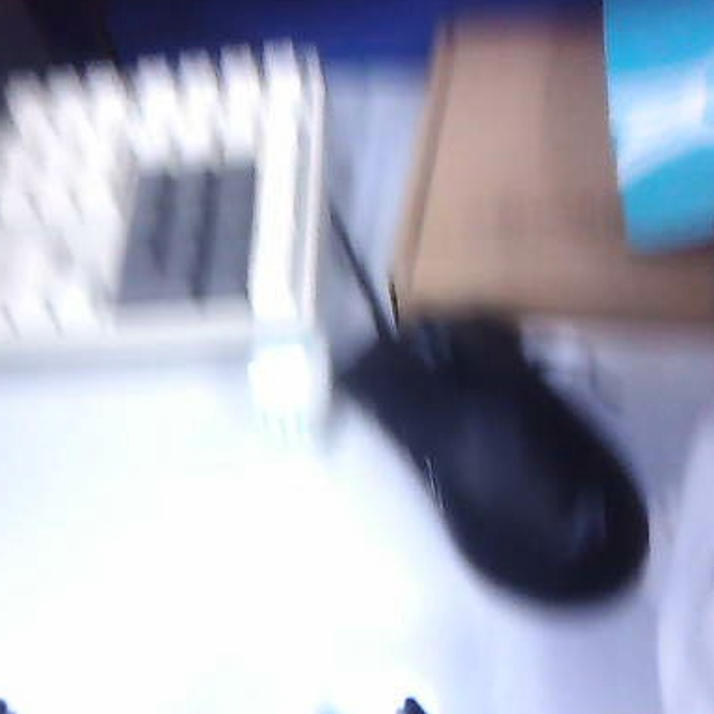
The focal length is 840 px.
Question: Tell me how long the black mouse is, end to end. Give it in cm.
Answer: 11 centimetres

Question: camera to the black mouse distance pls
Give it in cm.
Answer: 27 centimetres

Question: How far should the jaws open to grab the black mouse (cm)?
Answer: 6 centimetres

